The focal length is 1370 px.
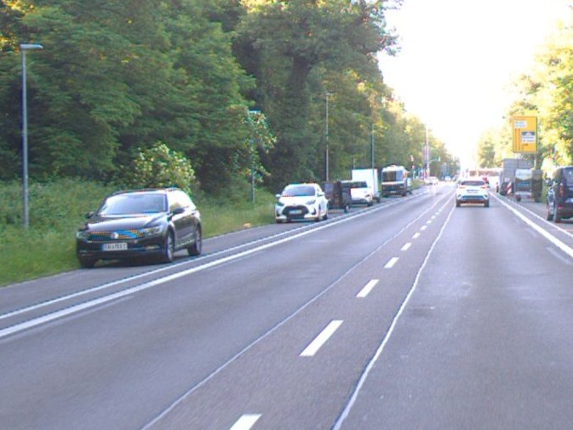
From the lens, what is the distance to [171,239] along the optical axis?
28.6 metres

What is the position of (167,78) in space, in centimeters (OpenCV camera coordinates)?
(-464, -515, 5566)

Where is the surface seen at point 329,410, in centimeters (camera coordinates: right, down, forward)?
(29, 123, 915)

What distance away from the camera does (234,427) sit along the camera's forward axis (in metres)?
8.66

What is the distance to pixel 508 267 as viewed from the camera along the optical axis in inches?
922

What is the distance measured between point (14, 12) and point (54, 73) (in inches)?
213

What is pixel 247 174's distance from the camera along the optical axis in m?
81.1

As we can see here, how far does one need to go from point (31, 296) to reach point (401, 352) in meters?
10.9

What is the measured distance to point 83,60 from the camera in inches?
2122

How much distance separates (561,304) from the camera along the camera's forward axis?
1654cm

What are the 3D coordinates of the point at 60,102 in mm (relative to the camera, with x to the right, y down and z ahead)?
(-8052, -3899, 51662)

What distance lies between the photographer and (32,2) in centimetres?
5599

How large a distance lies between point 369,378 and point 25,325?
660cm

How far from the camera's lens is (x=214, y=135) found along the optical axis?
214 feet

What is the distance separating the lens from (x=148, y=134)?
60.9 m
